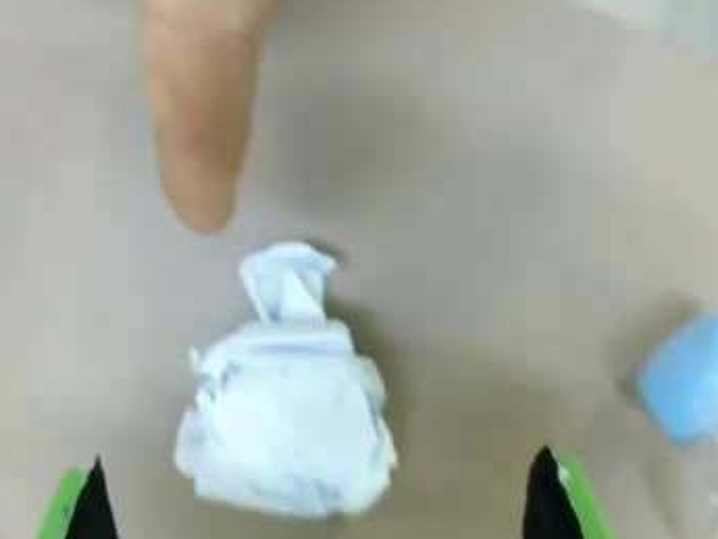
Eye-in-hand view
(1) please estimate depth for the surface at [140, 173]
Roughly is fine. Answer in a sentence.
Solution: The depth of the surface at [140, 173] is 200mm.
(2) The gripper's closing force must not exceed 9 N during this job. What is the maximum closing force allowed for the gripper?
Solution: The maximum closing force allowed is 9 N.
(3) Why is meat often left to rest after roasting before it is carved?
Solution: Resting lets the juices settle back through the meat so that less is lost when it is cut.
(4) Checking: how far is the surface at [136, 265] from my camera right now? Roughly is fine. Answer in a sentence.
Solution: The surface at [136, 265] appears at a camera distance of 201mm.
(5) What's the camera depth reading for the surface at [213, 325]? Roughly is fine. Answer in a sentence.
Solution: The surface at [213, 325] sits 201mm from the camera.
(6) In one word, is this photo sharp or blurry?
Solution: Blurry
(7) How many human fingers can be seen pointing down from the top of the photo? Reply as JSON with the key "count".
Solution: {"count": 1}
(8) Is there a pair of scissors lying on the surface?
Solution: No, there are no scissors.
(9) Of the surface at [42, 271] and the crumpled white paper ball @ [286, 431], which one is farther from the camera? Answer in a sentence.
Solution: In terms of distance to the camera, between the crumpled white paper ball @ [286, 431] and the surface at [42, 271] the larger belongs to the surface at [42, 271].
